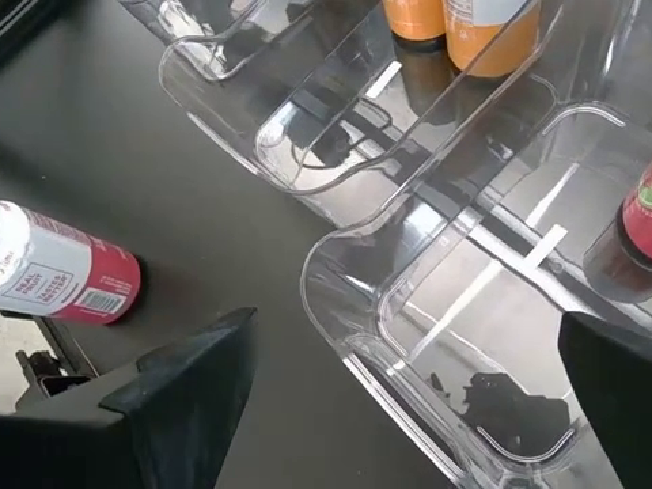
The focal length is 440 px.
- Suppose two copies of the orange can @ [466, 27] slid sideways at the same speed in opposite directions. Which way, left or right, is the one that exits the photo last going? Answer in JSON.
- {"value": "left"}
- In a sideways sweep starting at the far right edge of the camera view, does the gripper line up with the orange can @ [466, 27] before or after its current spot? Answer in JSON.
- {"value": "before"}
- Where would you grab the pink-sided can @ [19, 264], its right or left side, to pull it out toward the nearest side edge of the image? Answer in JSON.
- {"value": "left"}
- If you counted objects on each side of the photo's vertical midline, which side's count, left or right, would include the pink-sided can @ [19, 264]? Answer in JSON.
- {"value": "left"}
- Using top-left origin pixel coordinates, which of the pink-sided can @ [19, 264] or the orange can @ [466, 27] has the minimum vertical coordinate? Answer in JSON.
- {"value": "the orange can"}
